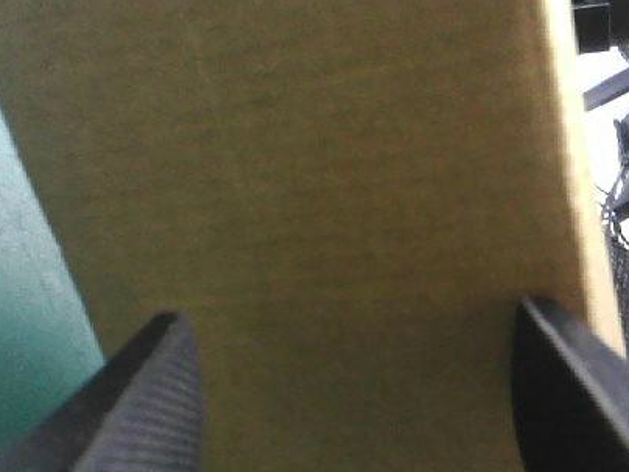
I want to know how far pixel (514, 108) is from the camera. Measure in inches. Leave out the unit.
4.3
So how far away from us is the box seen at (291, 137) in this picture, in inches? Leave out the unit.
4.8
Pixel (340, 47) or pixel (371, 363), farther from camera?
pixel (371, 363)
